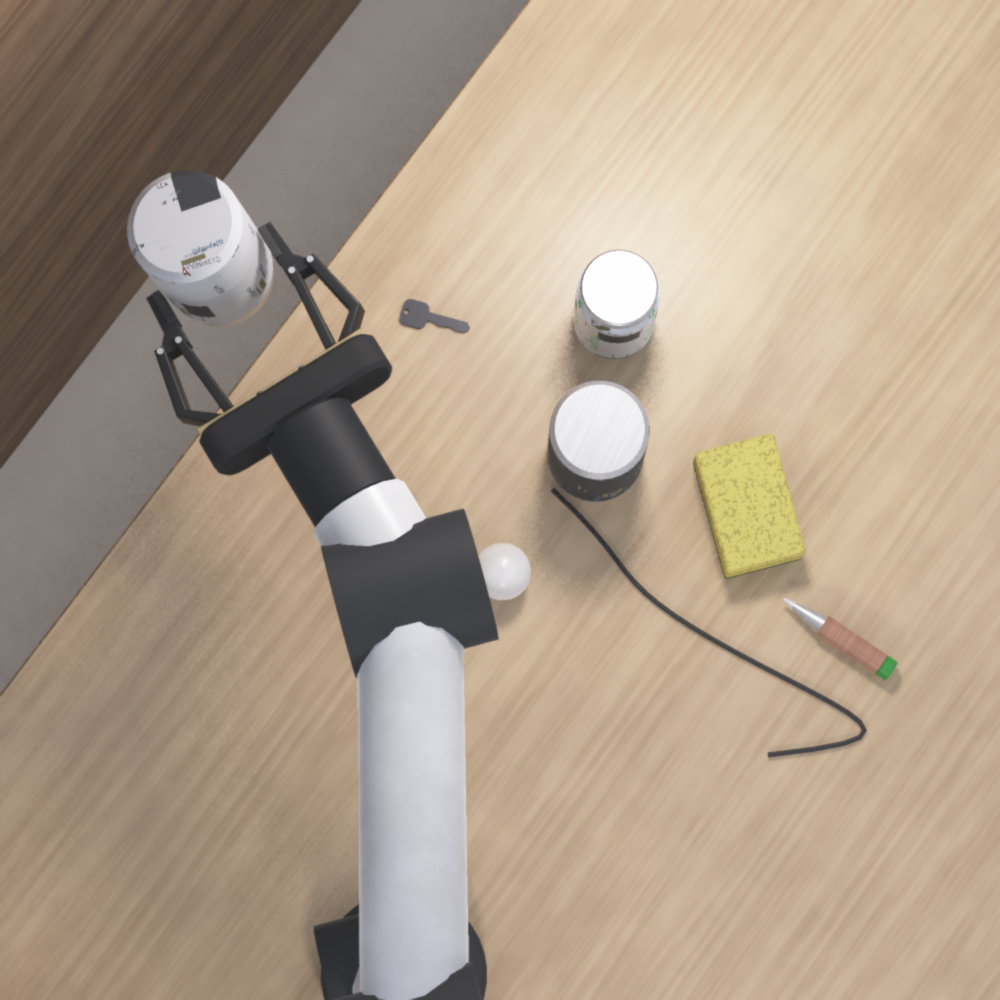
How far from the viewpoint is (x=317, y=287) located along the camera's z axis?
8.207 feet

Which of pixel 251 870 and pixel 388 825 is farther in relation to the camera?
pixel 251 870

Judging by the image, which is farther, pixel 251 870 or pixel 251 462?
pixel 251 870

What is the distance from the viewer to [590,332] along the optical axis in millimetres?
2427

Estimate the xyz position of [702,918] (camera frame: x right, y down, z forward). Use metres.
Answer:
(0.152, 0.314, 2.424)

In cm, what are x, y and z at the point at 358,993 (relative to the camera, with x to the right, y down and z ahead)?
(-9.4, 32.7, 213.6)

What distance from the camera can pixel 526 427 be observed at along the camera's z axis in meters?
2.484

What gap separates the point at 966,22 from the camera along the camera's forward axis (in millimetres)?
2536

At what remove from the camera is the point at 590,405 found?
2.375m

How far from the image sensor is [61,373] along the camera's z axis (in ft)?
10.162

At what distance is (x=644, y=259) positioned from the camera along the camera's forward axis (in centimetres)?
238.9

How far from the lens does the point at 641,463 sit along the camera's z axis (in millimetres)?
2416

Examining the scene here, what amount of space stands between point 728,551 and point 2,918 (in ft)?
2.006

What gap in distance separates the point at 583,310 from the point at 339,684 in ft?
1.115

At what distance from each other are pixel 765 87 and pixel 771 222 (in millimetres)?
109

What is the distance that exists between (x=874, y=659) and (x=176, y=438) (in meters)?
0.933

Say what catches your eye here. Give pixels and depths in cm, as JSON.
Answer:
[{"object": "sponge", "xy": [749, 506], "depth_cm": 244.0}]

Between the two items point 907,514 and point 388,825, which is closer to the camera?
point 388,825
